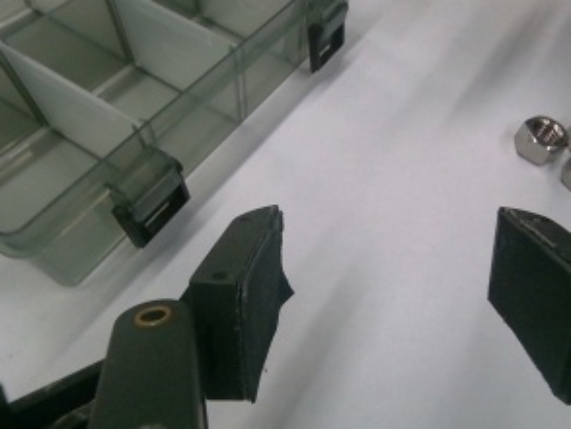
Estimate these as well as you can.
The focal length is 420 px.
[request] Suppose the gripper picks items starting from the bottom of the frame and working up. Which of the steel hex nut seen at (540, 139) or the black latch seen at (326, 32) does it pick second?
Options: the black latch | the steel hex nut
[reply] the black latch
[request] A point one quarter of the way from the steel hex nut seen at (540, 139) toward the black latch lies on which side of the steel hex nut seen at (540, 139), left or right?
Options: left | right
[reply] left
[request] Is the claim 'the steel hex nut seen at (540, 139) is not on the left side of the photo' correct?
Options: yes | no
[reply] yes
